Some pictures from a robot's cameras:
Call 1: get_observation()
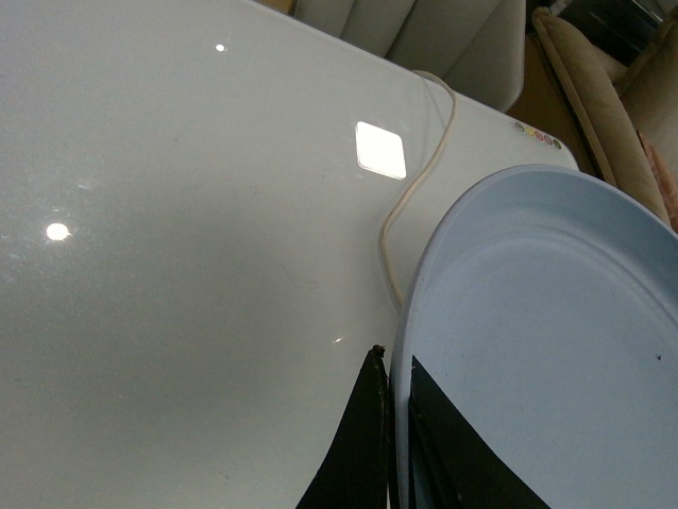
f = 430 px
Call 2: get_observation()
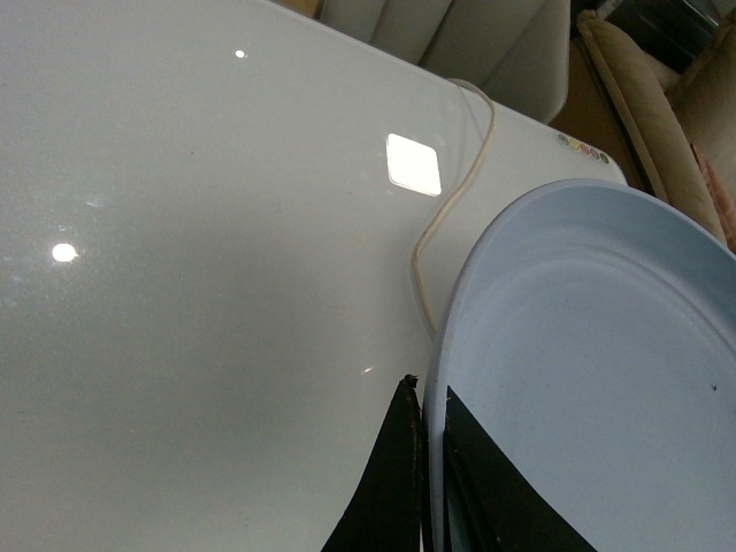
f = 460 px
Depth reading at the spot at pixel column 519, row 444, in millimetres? 123
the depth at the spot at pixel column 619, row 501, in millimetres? 129
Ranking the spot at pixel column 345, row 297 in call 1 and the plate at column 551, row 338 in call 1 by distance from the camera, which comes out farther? spot at pixel column 345, row 297 in call 1
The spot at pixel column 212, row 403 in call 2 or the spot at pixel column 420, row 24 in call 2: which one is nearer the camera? spot at pixel column 212, row 403 in call 2
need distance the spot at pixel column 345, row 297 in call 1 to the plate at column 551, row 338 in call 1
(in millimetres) 286
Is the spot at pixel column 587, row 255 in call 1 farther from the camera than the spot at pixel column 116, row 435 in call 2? no
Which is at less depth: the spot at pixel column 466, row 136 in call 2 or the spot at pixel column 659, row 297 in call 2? spot at pixel column 659, row 297 in call 2
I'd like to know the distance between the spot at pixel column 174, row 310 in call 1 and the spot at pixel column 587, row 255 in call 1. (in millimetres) 286
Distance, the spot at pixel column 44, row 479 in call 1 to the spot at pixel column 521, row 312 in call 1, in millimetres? 291
